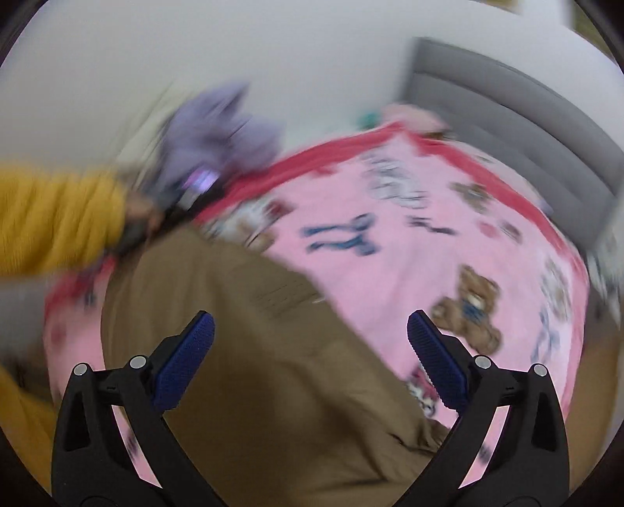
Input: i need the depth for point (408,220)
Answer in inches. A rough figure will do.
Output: Close to 24 in.
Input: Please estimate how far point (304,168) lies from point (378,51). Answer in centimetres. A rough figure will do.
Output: Around 91 cm, point to point.
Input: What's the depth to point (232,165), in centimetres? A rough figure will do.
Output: Its depth is about 62 cm.
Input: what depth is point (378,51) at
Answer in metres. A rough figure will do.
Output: 0.93 m or so.
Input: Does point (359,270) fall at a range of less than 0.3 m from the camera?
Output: no
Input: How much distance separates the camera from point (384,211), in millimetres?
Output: Its depth is about 627 mm.
